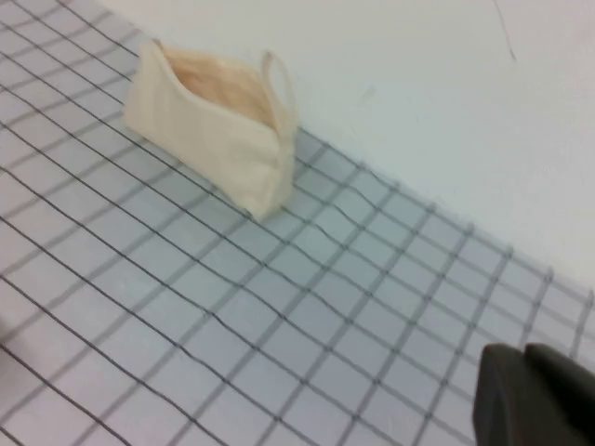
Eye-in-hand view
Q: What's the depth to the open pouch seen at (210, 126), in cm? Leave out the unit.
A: 51.6
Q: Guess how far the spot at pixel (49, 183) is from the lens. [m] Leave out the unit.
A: 0.539
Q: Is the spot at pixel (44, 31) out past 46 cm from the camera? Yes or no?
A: yes
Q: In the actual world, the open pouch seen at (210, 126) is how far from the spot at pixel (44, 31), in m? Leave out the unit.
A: 0.335
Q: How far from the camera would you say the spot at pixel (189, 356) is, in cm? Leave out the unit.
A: 45.0
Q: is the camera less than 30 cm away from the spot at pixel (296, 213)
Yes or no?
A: no
